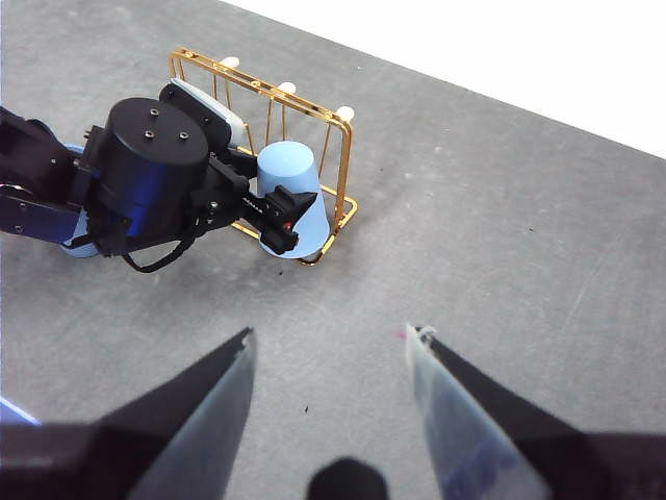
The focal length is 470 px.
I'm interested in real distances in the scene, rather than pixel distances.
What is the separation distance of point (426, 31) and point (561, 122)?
278 mm

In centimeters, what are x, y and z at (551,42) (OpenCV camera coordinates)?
(32.3, -31.8, 72.8)

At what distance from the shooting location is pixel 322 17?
0.870 m

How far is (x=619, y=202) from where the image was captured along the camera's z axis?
0.689 meters

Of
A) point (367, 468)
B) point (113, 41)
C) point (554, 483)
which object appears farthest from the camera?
point (113, 41)

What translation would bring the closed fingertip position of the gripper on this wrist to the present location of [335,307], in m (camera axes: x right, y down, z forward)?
(-0.006, 0.041, 0.395)

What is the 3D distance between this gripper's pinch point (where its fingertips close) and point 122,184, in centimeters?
23.7

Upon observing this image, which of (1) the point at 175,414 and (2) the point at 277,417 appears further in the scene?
(2) the point at 277,417

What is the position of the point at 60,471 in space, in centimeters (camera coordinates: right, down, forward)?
(-3.1, 2.5, 5.2)

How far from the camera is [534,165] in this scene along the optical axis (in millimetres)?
722

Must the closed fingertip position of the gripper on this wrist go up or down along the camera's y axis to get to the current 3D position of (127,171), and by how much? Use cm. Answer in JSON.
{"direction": "up", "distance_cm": 7.6}

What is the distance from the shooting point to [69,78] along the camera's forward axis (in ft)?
2.365

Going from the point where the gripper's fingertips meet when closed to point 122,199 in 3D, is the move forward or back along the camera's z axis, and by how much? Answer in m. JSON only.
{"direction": "forward", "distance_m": 0.182}

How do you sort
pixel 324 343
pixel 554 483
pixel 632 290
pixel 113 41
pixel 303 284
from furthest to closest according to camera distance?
pixel 113 41 > pixel 632 290 > pixel 303 284 > pixel 324 343 > pixel 554 483

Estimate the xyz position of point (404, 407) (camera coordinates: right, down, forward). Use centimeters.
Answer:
(6.2, 15.8, 46.7)

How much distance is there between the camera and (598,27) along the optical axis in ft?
2.243

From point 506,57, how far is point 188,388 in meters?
0.820

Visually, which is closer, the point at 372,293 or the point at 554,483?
the point at 554,483

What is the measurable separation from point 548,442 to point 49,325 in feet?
1.719

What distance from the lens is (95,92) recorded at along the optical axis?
0.709m

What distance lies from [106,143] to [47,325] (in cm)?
27.0

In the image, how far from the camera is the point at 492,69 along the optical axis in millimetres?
798

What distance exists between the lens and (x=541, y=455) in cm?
6.8

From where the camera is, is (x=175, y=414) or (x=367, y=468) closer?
(x=175, y=414)

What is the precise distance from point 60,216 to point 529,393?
456mm

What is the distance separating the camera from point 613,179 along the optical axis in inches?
28.39

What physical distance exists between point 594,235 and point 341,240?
34.8 centimetres
